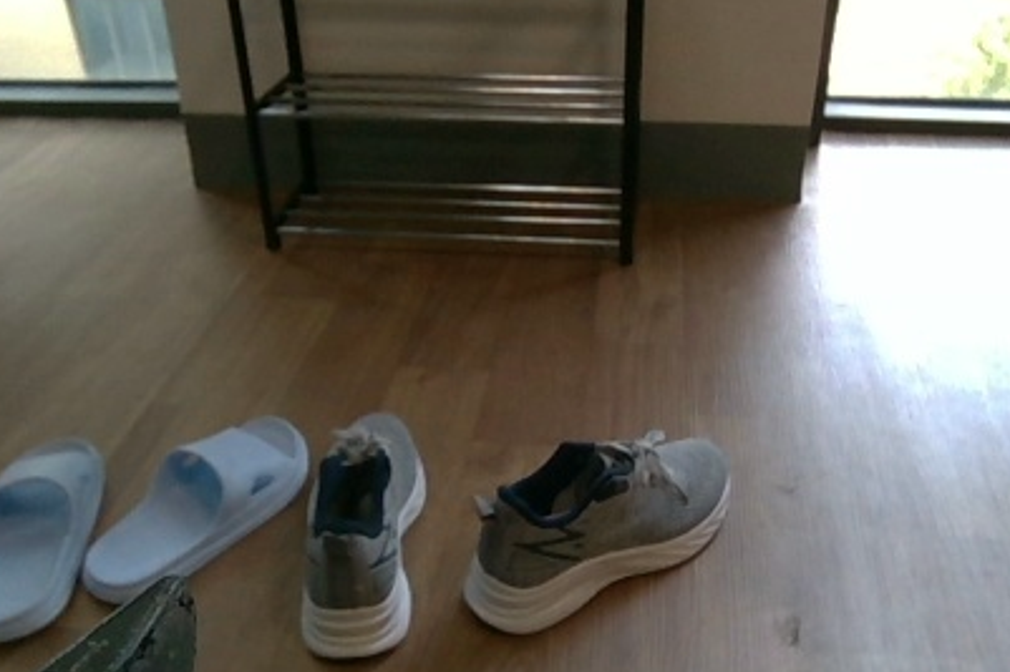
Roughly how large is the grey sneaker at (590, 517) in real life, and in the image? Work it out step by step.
Actual size ~ 24.6 cm
Endpoints: (466, 578), (722, 453)
Size in pixels = sqrt((722 - 466)**2 + (578 - 453)**2) = 285 px
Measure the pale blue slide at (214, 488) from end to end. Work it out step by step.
Actual size ~ 22.0 cm
Endpoints: (83, 582), (295, 432)
Size in pixels = sqrt((295 - 83)**2 + (582 - 432)**2) = 260 px
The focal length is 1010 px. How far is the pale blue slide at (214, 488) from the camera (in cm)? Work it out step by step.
Depth = focal length * actual size / size in pixels = 1010 * 22.0 / 260 = 85.5 cm
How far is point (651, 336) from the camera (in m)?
1.171
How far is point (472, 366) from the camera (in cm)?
112.4
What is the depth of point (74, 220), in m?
1.492
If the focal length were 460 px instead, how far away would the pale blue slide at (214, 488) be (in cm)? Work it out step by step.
Depth = focal length * actual size / size in pixels = 460 * 22.0 / 260 = 38.9 cm
